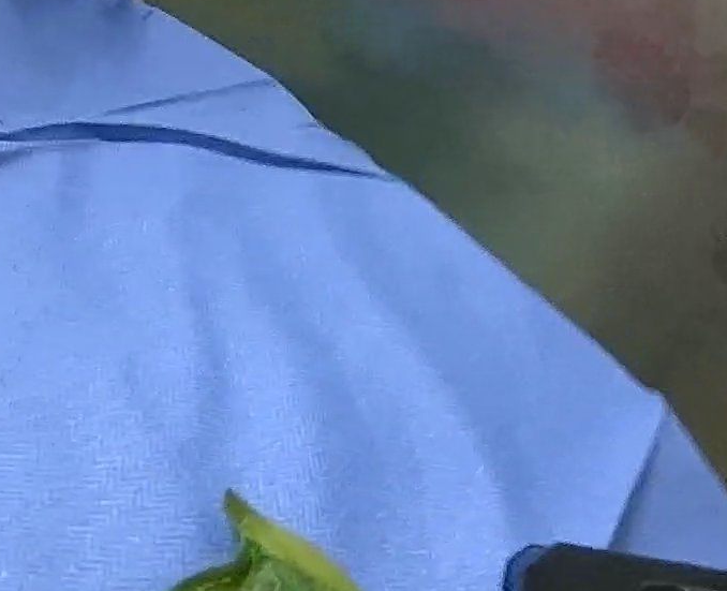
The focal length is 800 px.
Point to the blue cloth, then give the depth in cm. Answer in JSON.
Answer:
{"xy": [4, 345], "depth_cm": 21.0}

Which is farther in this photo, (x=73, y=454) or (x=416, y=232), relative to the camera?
(x=416, y=232)

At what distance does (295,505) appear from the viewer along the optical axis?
8.27 inches

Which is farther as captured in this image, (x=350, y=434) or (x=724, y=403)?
(x=724, y=403)

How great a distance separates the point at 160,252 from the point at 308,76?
0.868ft

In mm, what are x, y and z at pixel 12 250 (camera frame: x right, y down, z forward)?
(-113, -17, 242)

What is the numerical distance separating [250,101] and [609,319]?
0.781 feet

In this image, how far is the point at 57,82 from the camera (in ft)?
1.102

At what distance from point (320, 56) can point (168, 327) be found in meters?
0.300

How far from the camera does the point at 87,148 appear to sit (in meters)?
0.306

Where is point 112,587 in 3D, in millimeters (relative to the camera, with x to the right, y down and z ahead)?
(-57, 67, 168)

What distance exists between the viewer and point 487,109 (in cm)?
45.8

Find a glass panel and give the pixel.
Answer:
(626, 77)

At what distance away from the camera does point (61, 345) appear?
0.220m

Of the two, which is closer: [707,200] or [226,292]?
[226,292]

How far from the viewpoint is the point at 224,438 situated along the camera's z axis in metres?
0.218

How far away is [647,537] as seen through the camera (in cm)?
27.1

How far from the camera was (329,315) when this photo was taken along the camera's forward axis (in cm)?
28.4

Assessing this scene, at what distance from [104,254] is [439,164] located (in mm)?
269
